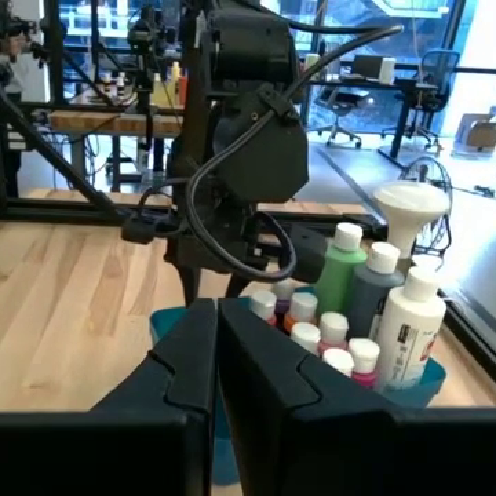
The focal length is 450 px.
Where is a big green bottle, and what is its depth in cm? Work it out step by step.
Pixel: (345, 255)
Edge pixels: (323, 312), (358, 225)
Size in pixels = sqrt((358 - 323)^2 + (312 - 225)^2) = 94 px
Real size ≈ 10.4 cm
Depth = focal length * real size / size in pixels = 450 * 10.4 / 94 = 49.8 cm
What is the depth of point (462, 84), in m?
4.251
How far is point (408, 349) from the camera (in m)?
0.400
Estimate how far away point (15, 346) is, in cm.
53.0
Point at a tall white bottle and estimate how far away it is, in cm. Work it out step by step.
Pixel: (412, 316)
Edge pixels: (388, 388), (427, 270)
Size in pixels = sqrt((427 - 388)^2 + (388 - 270)^2) = 124 px
Real size ≈ 11.4 cm
Depth = focal length * real size / size in pixels = 450 * 11.4 / 124 = 41.4 cm
